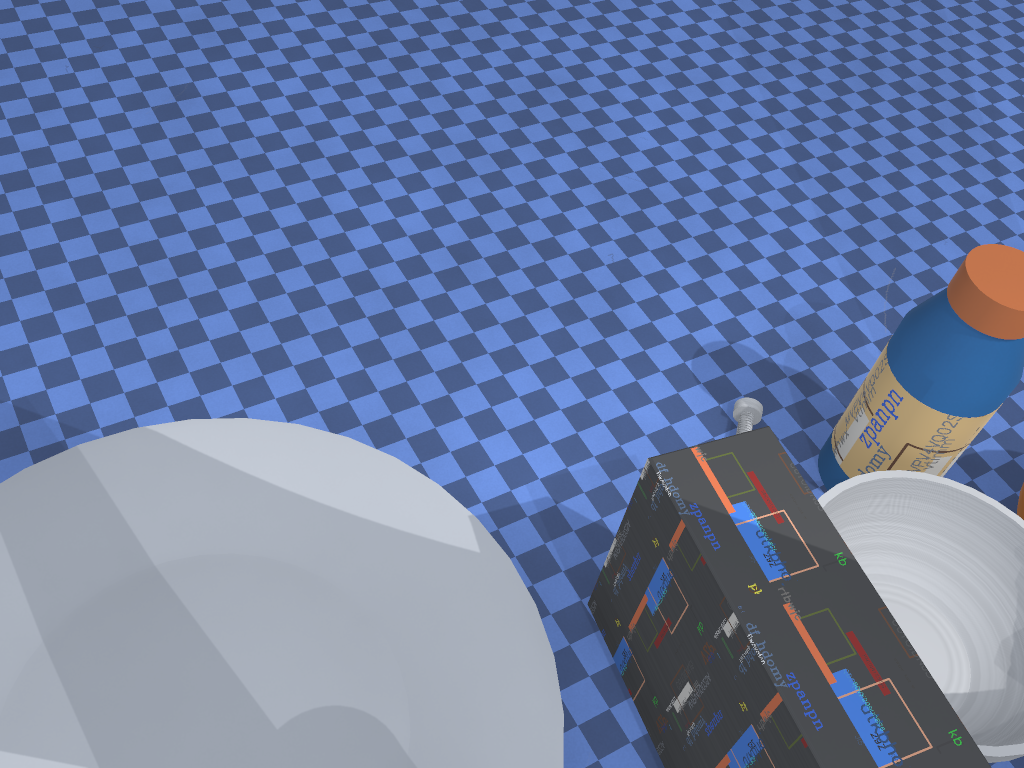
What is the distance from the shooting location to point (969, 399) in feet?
1.136

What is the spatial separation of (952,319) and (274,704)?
0.248 m

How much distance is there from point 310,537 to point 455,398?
0.284 ft

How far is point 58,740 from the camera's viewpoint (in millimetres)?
309

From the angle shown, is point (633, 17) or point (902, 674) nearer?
point (902, 674)

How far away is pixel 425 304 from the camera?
1.456 feet

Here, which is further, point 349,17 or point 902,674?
point 349,17

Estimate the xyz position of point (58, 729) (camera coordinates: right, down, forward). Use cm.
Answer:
(-13.4, 10.2, 31.1)

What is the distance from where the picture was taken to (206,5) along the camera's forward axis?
558mm

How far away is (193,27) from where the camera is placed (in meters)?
0.544

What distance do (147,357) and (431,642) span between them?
0.163 m

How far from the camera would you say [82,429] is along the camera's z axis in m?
0.382

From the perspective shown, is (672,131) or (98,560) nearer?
(98,560)

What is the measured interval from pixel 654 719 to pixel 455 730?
63mm

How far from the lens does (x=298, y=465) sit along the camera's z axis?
366 mm

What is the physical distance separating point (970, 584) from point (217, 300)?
0.308 m

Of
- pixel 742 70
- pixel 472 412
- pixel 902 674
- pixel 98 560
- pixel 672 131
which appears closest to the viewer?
pixel 902 674

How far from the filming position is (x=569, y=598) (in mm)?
366

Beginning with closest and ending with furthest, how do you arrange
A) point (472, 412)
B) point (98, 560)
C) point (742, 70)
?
point (98, 560)
point (472, 412)
point (742, 70)

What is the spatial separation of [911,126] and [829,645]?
0.400 m

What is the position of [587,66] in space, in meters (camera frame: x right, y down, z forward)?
(0.041, -0.173, 0.571)

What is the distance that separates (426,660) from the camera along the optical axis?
337mm

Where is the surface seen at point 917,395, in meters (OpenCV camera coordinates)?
(0.137, 0.004, 0.355)
